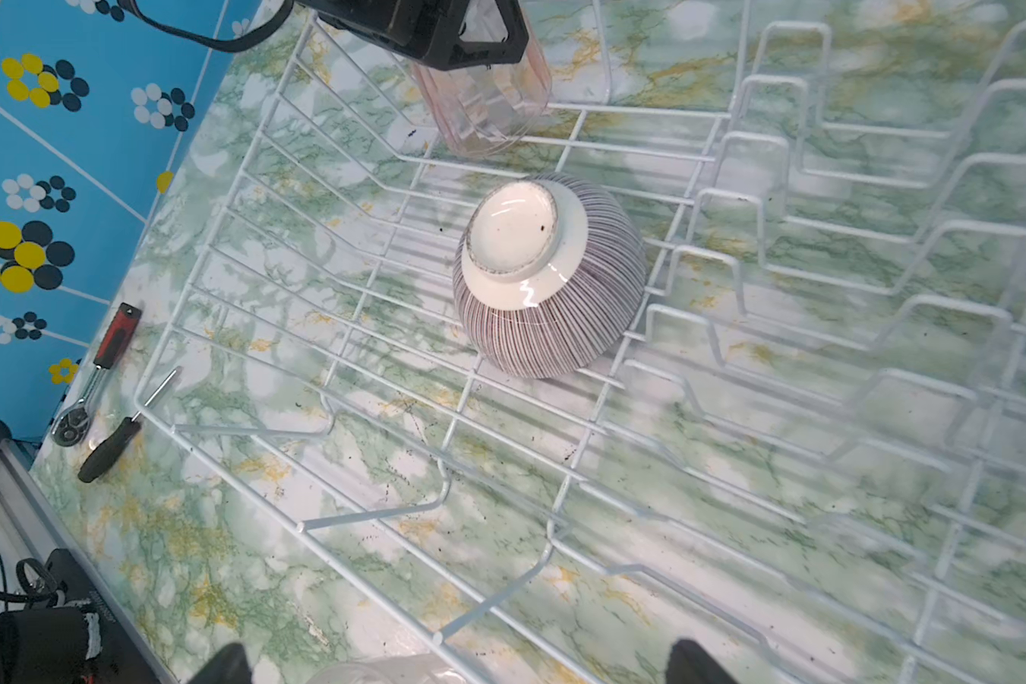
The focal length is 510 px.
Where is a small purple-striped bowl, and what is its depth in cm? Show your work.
Location: (549, 271)
Opposite edges: (454, 299), (643, 251)
Span in pixels = sqrt((643 - 454)**2 + (299 - 251)**2) = 195 px
Actual span ~ 10.0 cm
Depth = focal length * actual span / span in pixels = 510 * 10.0 / 195 = 26.2 cm
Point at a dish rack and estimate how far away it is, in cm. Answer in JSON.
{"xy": [853, 423], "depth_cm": 24.1}
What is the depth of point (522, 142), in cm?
37.0
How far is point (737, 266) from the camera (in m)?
0.276
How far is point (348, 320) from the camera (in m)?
0.401
